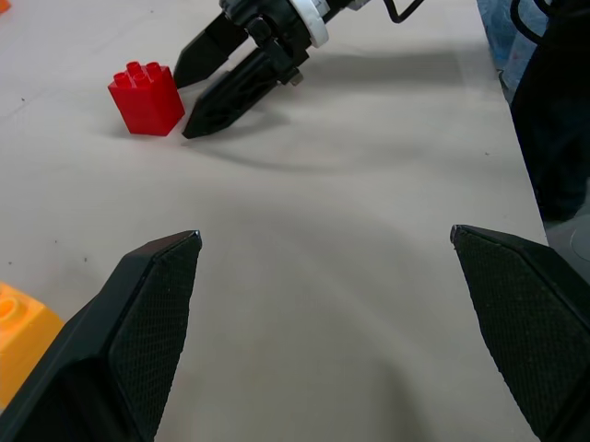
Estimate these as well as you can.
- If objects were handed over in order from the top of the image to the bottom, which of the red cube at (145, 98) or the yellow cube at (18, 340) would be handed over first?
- The red cube.
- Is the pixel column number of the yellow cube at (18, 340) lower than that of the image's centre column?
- Yes.
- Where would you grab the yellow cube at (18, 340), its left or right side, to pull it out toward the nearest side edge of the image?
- Left.
